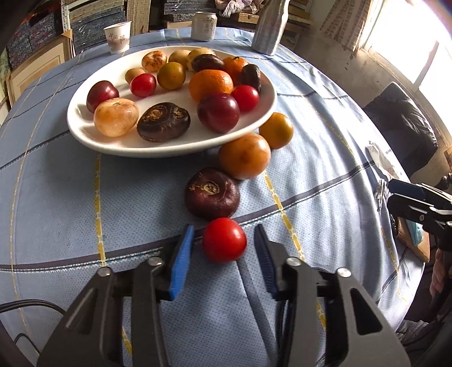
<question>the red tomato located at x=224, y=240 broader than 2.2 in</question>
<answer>no</answer>
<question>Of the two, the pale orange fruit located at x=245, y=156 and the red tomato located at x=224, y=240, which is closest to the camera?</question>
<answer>the red tomato</answer>
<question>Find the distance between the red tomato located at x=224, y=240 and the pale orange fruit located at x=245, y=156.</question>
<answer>6.2 cm</answer>
